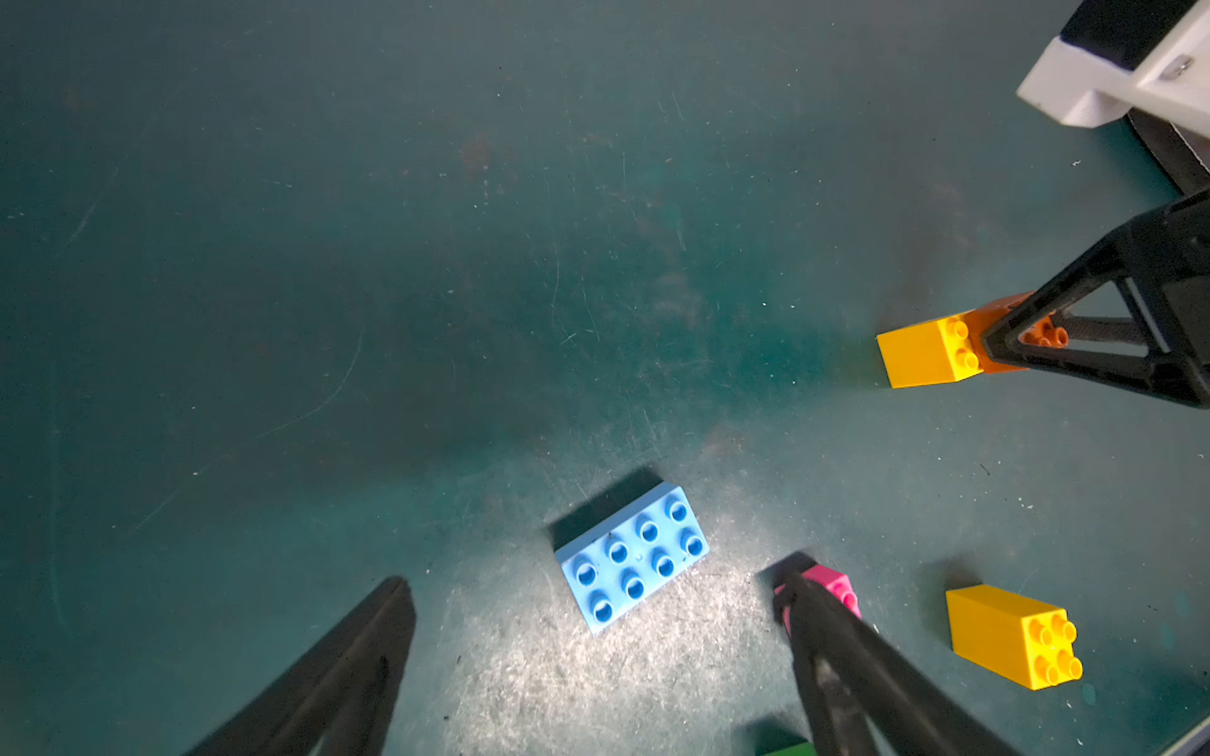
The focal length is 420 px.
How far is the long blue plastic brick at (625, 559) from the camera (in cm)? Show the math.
Physical span: about 6.1 cm
Edge pixels: (573, 594), (694, 516)
Span in pixels = sqrt((694 - 573)^2 + (594 - 516)^2) = 144 px
Depth = focal length * physical span / span in pixels = 420 * 6.1 / 144 = 17.8 cm
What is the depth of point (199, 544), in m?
0.16
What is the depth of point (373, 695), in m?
0.08
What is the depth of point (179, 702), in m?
0.15
